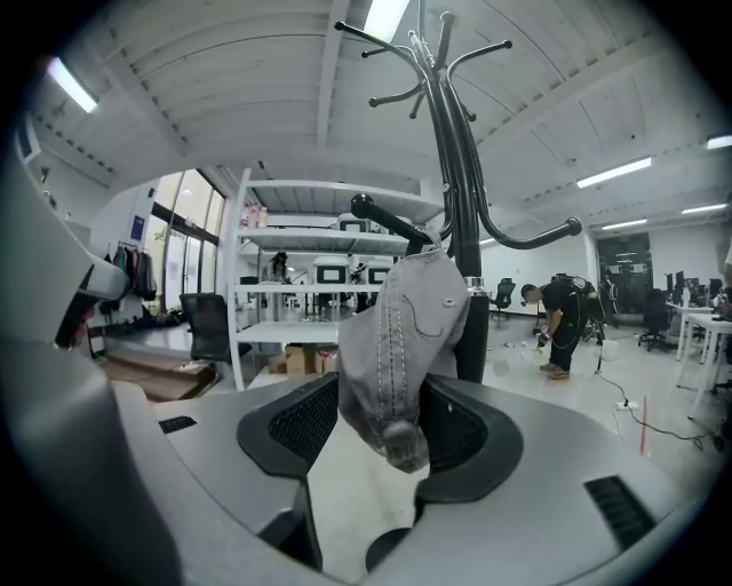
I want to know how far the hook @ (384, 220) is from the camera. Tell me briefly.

The depth at the hook @ (384, 220) is 0.15 m.

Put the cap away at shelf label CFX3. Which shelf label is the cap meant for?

The cap should go at shelf label CFX3.

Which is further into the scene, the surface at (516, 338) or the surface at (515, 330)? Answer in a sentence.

From the camera's viewpoint, the farther of the surface at (516, 338) and the surface at (515, 330) is the surface at (515, 330).

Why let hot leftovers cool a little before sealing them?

Trapped steam condenses inside the container and makes the food soggy.

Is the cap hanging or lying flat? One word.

Hanging

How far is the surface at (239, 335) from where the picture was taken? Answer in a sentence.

Seen from the camera, the surface at (239, 335) lies at a depth of 1.09 m.

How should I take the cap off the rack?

Grip the fabric gently and lift it up and clear of the hook's knob before pulling it away.

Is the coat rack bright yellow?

No, it's black.

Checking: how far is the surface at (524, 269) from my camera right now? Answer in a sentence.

In camera coordinates, the surface at (524, 269) has a depth of 3.43 m.

